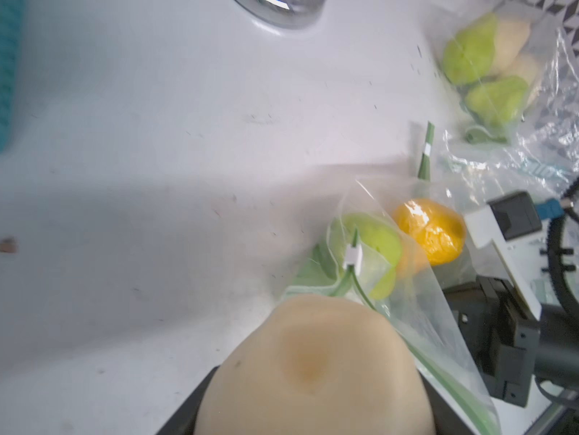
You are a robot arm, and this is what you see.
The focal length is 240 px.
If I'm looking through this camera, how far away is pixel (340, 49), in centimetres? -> That's 33.0 centimeters.
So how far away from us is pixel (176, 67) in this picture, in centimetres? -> I'd estimate 23.5 centimeters.
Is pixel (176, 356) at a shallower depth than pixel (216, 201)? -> Yes
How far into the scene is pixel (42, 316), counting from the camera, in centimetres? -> Close to 15.7 centimeters.
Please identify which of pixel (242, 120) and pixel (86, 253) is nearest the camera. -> I'd say pixel (86, 253).
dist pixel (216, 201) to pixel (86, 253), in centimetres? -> Estimated: 9.8 centimeters.
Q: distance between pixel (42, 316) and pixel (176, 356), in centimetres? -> They're about 8.6 centimeters apart.
